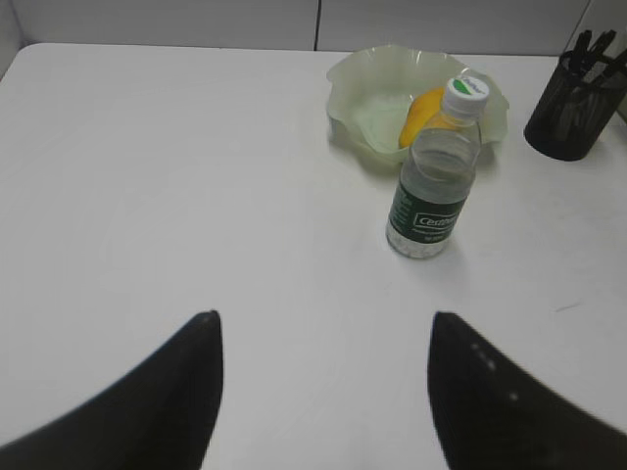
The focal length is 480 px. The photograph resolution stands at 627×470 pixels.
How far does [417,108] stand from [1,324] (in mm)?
445

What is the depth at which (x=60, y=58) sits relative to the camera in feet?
2.062

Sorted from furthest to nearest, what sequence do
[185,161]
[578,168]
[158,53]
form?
1. [158,53]
2. [578,168]
3. [185,161]

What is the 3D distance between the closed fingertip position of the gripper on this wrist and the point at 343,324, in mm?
285

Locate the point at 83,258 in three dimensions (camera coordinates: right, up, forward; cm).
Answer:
(-19.9, -3.6, 42.1)

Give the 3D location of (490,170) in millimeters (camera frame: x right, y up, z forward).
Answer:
(203, 54, 554)

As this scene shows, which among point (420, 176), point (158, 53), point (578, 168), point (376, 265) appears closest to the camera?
point (420, 176)

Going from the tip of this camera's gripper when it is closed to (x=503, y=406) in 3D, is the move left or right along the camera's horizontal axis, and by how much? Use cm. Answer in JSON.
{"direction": "right", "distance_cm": 2.8}

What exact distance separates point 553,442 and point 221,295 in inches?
14.17

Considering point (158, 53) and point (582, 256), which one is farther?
point (158, 53)

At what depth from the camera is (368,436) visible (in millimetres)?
341

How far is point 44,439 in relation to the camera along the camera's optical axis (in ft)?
0.222

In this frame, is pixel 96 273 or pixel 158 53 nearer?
pixel 96 273

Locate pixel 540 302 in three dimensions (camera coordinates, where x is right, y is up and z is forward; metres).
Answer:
(0.203, -0.075, 0.434)

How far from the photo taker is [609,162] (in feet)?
1.920

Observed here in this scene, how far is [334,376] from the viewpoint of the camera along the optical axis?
1.209ft

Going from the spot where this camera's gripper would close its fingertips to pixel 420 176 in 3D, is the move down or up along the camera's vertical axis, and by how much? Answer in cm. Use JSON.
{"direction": "up", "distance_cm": 6.8}

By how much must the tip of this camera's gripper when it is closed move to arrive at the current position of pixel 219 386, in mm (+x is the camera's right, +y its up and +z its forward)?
(-25, -6, -2)

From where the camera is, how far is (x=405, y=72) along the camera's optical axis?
24.46 inches

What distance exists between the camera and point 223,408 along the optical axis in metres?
0.345

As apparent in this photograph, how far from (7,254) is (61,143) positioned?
15.0 cm

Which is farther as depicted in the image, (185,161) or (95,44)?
(95,44)

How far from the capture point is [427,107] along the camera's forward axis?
534 millimetres

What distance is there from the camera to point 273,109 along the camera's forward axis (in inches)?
23.51

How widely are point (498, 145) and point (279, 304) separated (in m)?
0.351

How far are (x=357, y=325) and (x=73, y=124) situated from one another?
386 mm

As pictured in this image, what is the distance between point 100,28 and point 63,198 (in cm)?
29.7
